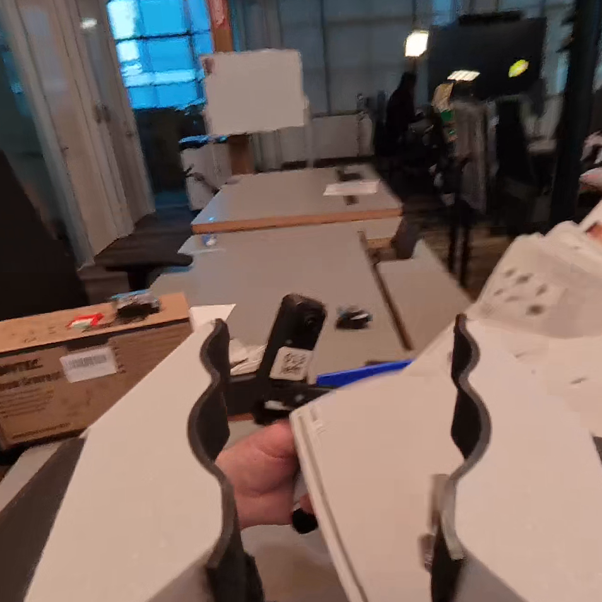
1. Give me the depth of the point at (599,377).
22.9 cm.
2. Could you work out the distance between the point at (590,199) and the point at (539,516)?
282.0 cm.
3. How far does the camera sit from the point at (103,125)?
518.9 cm.
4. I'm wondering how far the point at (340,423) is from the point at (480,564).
24.3 cm.
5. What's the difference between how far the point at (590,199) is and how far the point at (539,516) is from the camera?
239.6 cm.
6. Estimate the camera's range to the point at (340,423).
30.1 cm.
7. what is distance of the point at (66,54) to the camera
486.3 cm.
